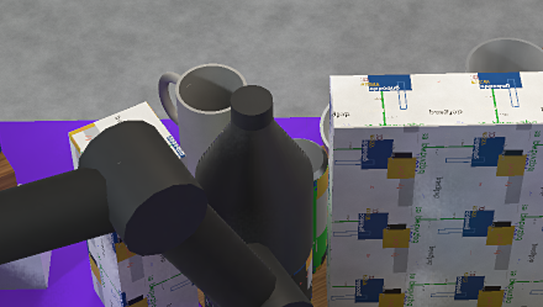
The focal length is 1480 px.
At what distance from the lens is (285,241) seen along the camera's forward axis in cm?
109.9

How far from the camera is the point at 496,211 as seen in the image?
3.865 ft

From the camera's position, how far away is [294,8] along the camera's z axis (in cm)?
283.7

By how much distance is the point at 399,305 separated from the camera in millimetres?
1267

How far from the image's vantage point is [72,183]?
0.902 metres

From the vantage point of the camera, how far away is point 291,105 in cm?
265.9

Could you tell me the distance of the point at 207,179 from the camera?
42.53 inches

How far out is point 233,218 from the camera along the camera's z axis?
107.4 cm
